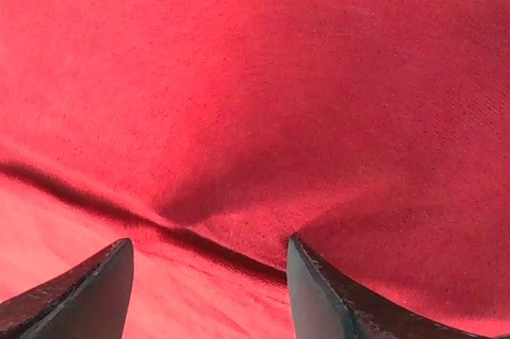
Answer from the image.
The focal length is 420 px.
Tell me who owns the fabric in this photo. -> I can't tell from the photo who owns the fabric.
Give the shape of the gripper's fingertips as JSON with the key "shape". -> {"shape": "tapered"}
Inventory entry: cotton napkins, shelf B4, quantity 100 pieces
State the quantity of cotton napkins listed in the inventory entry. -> The entry lists 100 pieces.
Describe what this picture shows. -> A close-up of red fabric with a fold running across it, with the two dark tips of a gripper at the bottom edge.
